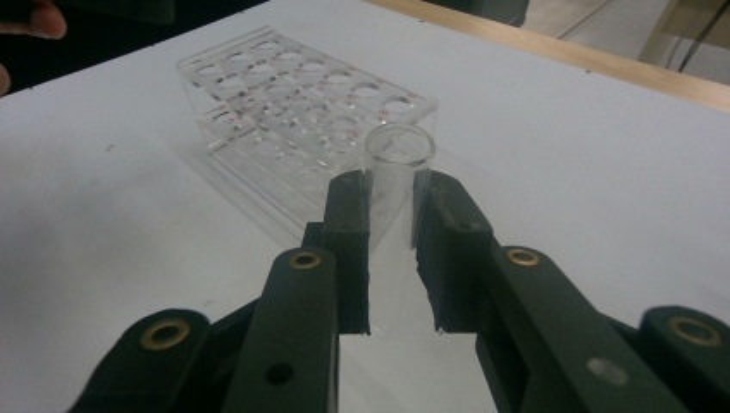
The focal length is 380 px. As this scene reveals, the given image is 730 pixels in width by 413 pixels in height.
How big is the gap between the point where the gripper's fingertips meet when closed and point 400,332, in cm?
10.2

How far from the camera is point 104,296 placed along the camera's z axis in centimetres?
21.2

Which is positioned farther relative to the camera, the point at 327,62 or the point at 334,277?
the point at 327,62

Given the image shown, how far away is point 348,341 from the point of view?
0.192m

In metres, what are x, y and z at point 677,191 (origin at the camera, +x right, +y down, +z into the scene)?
(0.218, -0.010, 0.258)

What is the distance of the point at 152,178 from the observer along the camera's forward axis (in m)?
0.278

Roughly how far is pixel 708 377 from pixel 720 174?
0.307 m

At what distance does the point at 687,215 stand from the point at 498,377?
0.254 m

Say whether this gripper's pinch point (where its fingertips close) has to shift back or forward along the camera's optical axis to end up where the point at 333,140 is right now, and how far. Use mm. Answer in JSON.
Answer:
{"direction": "forward", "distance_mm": 81}

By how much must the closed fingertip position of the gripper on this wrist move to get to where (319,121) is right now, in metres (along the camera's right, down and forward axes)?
(-0.033, -0.053, 0.092)

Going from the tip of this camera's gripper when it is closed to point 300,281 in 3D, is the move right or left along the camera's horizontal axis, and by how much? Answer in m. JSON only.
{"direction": "left", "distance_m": 0.020}

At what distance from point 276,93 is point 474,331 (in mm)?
186

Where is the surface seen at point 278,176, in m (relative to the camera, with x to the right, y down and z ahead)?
(-0.059, -0.020, 0.255)

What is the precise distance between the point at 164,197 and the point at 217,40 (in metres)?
0.254

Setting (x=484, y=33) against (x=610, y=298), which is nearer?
(x=610, y=298)

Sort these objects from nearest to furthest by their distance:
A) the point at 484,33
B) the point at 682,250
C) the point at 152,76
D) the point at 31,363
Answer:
the point at 31,363 → the point at 682,250 → the point at 152,76 → the point at 484,33

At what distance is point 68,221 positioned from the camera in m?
0.251

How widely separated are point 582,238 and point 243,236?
214 mm

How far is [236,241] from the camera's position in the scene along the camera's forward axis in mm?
237

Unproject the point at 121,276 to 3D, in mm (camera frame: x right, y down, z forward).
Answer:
(-145, 42, 221)

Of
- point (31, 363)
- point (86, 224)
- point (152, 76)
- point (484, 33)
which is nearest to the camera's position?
point (31, 363)

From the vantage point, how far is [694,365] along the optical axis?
52mm

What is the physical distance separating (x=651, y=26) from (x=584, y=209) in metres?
2.552

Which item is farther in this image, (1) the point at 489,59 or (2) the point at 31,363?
(1) the point at 489,59

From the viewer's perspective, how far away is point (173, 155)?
11.62 inches

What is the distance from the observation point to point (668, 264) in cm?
21.9

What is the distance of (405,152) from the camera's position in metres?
0.092
